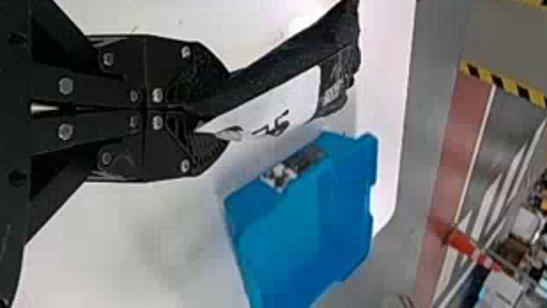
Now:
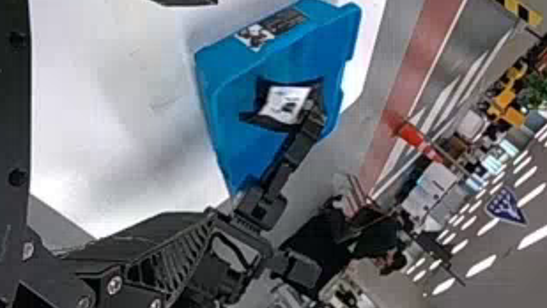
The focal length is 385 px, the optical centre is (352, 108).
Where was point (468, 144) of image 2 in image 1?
[527, 245]
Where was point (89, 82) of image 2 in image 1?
[128, 240]
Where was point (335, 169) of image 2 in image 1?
[385, 289]
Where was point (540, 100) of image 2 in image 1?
out of view
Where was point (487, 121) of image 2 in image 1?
[543, 217]
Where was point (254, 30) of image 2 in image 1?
[277, 171]
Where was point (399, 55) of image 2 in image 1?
[433, 160]
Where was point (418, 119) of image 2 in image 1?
[466, 224]
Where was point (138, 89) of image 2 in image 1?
[173, 240]
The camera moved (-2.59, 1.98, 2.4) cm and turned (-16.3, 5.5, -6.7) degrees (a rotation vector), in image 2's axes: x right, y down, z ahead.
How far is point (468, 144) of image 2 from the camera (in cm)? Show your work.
Same point in image 1: (527, 245)
Lens distortion: small
Without the rotation = (527, 245) rotated by (16.3, -5.5, 6.7) degrees = (466, 143)
Disparity in x = 466 - 468 = -2 px, too small to triangulate
Estimated depth ~ 848.1 cm
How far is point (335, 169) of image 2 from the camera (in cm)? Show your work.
Same point in image 1: (385, 289)
Lens distortion: small
Without the rotation = (385, 289) rotated by (16.3, -5.5, 6.7) degrees = (333, 168)
Disparity in x = 333 - 335 = -2 px, too small to triangulate
Estimated depth ~ 428.2 cm
